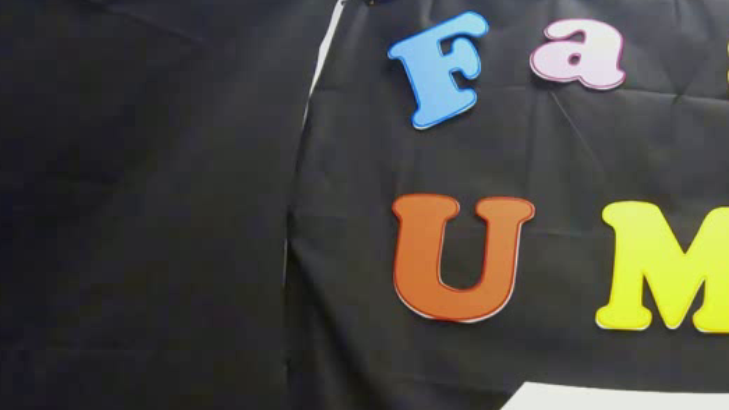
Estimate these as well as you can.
I'd like the distance from the camera to the spot at pixel (463, 49). Use cm. Leave out the unit.
99.7
Kindly provide the distance between the spot at pixel (248, 98) and the spot at pixel (590, 195). Use cm. Leave out the unit.
80.6
hey which is further back, the spot at pixel (576, 24) or the spot at pixel (655, 321)
spot at pixel (576, 24)
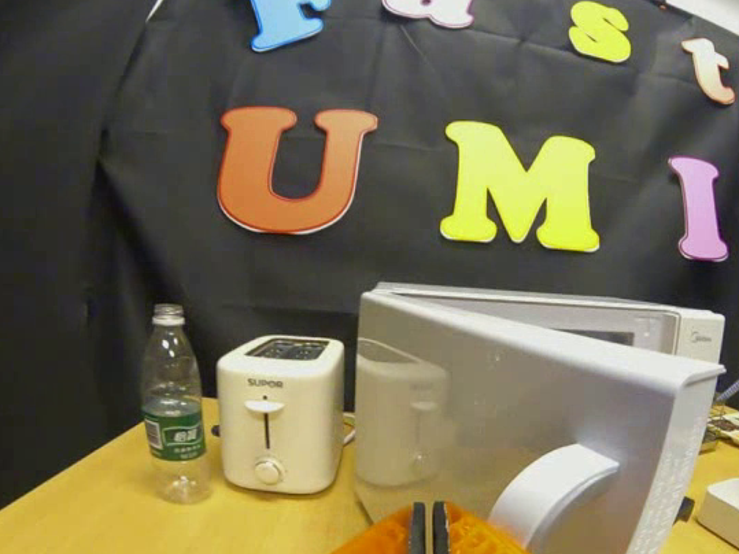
I'd like the distance from the camera to the spot at pixel (587, 80). Use cm. Leave out the unit.
82.7
Kindly provide the distance between the spot at pixel (494, 4) and the spot at pixel (551, 509). Use cm. Leave out the unit.
112.6
hey which is further back, the spot at pixel (551, 509) or the spot at pixel (494, 4)
spot at pixel (494, 4)
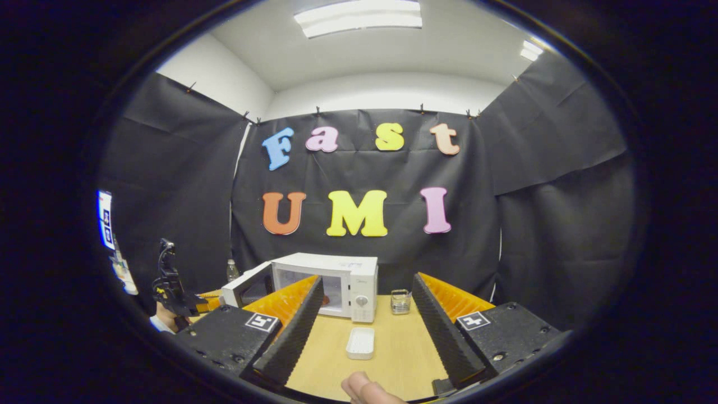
I'd like the distance from the camera to the spot at pixel (372, 127). Use cm. Leave out the unit.
115.8
Kindly provide the distance between the spot at pixel (456, 275) and the spot at pixel (372, 127). Use cm. Leave out the unit.
123.9
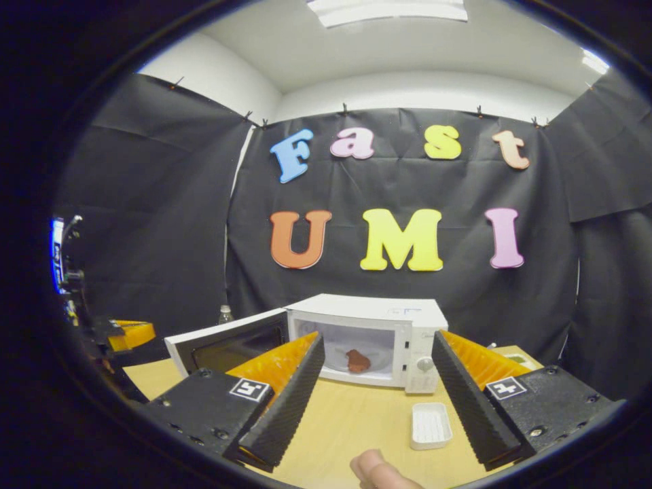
I'd like the distance from the camera to the spot at pixel (441, 177). Use cm. Leave out the unit.
85.5
Kindly provide the distance between the spot at pixel (352, 91) and the spot at pixel (355, 305). Use cm. Leave out the unit.
170.7
